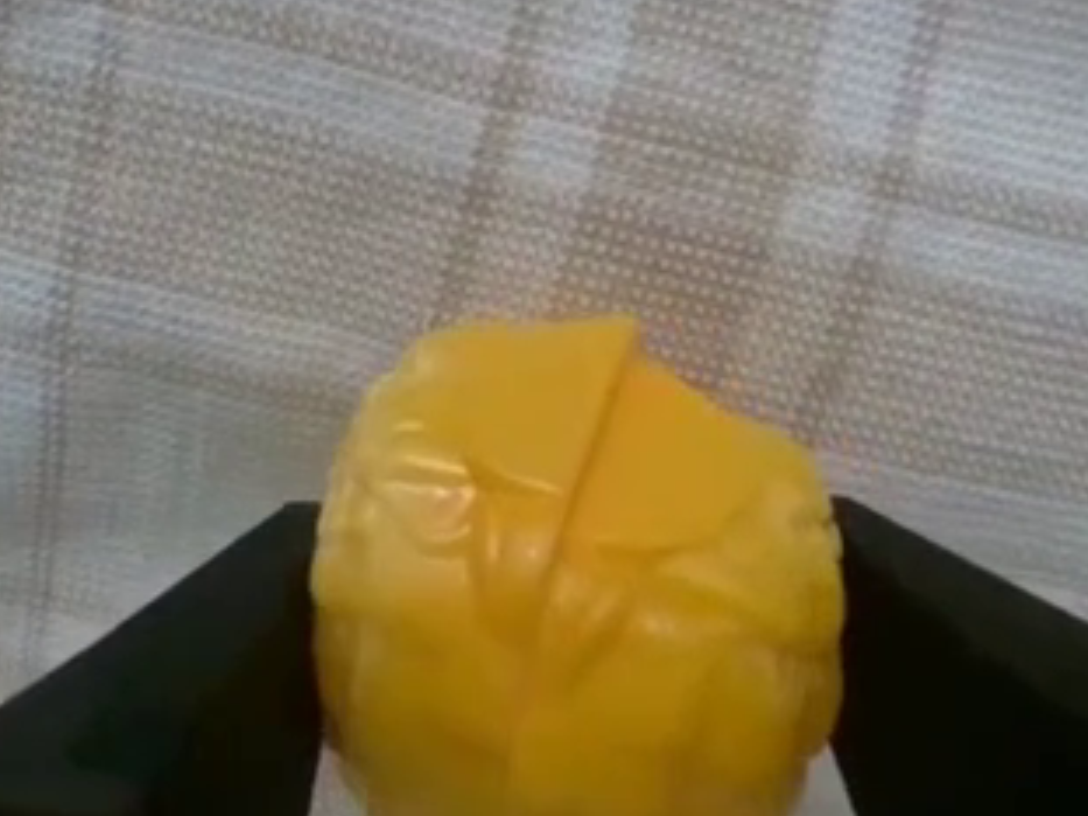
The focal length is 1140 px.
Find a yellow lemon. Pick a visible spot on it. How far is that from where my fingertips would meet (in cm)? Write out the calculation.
Where the fingertips would meet: pixel (584, 549), depth ≈ 10.9 cm
Yellow lemon: pixel (578, 621), depth ≈ 8.0 cm
Ahead = object depth - fingertip depth = 8.0 - 10.9 = -2.9 cm
Right of the fingertips ≈ -0.3 cm
Down from the fingertips ≈ 0.0 cm
Distance = √(ahead² + right² + down²) = √((-2.9)² + (-0.3)² + 0.0²) = 2.9 cm
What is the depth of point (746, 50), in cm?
10.9
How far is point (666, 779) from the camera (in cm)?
8.2
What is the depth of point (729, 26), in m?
0.108
